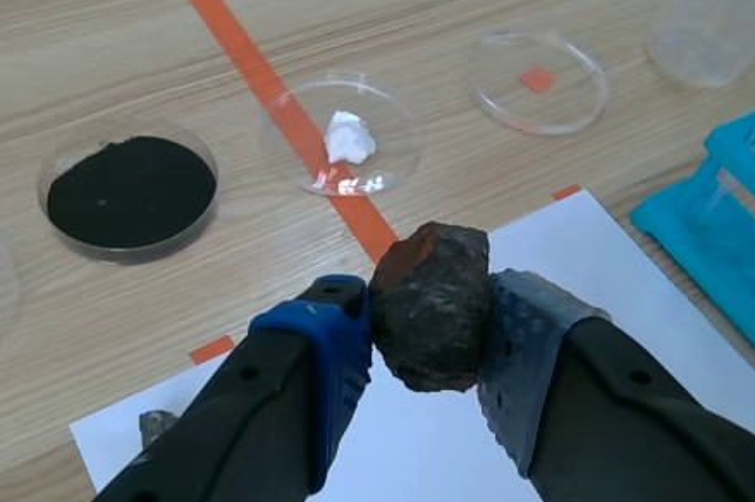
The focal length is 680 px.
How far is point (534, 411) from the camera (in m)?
0.117
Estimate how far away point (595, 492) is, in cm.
10.2
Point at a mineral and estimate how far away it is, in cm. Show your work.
Position in the image: (429, 305)
Edges: (431, 222), (431, 391)
Span in the image = 391 - 222 = 169 px
True span ≈ 3.4 cm
Distance = focal length * true span / span in the image = 680 * 3.4 / 169 = 13.7 cm
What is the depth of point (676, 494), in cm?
8.5
